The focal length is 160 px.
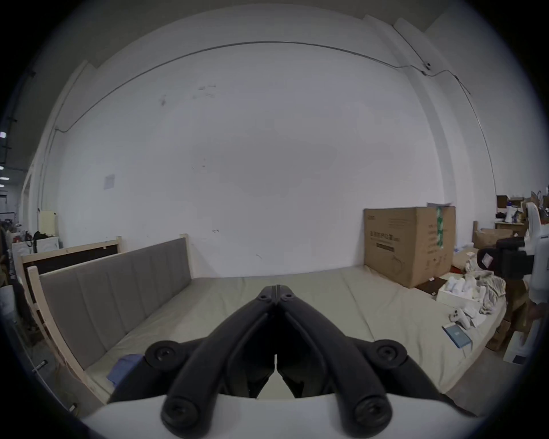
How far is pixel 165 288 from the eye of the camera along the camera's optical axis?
2.622ft

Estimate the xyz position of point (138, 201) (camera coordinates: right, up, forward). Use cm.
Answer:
(-127.3, 18.0, 117.1)

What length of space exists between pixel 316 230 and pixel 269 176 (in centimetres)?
57.1

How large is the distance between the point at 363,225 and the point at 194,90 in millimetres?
2109

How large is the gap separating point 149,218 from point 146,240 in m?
0.207

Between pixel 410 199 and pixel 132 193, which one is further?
pixel 410 199

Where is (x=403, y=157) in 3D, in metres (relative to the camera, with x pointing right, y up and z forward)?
(1.362, 0.666, 1.273)

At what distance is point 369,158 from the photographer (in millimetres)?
1268

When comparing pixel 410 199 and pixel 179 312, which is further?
pixel 410 199

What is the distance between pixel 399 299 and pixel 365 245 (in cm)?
70.1

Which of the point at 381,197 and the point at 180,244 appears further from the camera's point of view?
the point at 381,197

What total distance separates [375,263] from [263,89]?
184.2 centimetres

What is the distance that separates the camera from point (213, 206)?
1.229 metres

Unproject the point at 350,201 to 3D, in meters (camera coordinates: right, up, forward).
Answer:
(0.644, 0.163, 1.280)

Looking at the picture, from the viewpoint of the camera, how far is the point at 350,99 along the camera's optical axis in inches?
48.78

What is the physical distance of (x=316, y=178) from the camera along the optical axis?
4.139 feet

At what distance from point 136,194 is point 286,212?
141.8 centimetres

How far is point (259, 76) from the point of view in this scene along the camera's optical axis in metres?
1.213

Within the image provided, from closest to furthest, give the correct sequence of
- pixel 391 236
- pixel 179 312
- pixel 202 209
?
pixel 179 312
pixel 391 236
pixel 202 209

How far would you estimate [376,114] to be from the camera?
1.248m

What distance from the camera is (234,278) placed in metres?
1.199

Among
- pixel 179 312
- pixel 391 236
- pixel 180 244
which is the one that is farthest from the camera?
pixel 180 244

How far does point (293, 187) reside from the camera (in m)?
1.256
